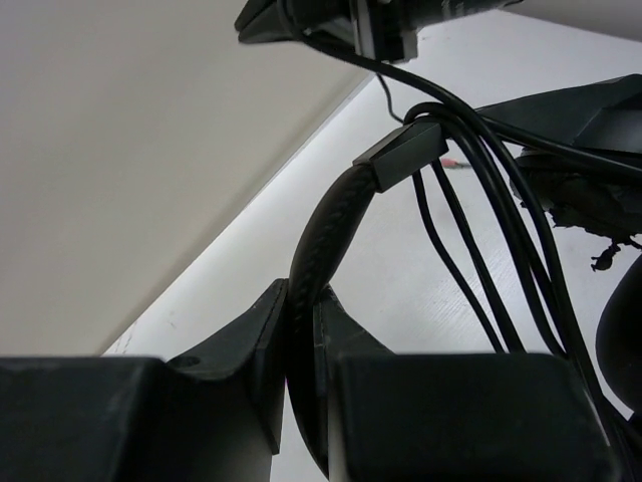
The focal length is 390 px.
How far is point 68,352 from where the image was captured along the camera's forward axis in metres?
0.614

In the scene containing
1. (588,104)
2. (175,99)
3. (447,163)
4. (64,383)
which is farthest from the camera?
(447,163)

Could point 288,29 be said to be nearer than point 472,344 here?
Yes

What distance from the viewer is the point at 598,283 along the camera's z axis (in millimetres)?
472

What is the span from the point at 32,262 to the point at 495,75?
750 millimetres

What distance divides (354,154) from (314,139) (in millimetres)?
91

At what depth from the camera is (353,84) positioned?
0.746 m

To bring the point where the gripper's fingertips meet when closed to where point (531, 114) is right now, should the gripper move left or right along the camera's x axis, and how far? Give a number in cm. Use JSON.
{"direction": "right", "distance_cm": 7.0}

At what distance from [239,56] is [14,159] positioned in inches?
12.22

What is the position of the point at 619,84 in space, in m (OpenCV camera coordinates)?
(0.088, -0.048, 0.116)

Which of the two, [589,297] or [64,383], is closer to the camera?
[64,383]

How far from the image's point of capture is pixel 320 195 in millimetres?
658

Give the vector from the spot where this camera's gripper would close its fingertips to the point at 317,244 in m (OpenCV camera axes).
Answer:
(0.004, -0.017, -0.033)

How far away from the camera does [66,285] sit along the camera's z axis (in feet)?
1.816

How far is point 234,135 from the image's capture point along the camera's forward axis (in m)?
0.623

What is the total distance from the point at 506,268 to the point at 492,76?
13.73 inches

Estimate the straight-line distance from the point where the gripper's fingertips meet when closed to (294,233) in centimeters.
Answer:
49.5

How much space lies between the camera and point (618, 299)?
16.5 centimetres

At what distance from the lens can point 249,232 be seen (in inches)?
26.45

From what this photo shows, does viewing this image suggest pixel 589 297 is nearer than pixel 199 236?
Yes

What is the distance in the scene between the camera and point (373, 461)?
0.097 feet

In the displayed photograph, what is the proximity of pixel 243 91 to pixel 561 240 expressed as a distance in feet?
1.620

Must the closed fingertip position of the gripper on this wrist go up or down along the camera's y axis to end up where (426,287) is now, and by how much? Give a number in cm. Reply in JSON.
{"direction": "down", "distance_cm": 4.0}

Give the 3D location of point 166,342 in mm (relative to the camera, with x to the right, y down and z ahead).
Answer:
(-252, 154, 626)

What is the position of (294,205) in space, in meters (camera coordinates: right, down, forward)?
(-0.049, -0.070, 0.667)

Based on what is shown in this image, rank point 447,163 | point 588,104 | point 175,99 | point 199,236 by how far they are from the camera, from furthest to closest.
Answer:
1. point 199,236
2. point 447,163
3. point 175,99
4. point 588,104

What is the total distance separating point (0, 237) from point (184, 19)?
345 millimetres
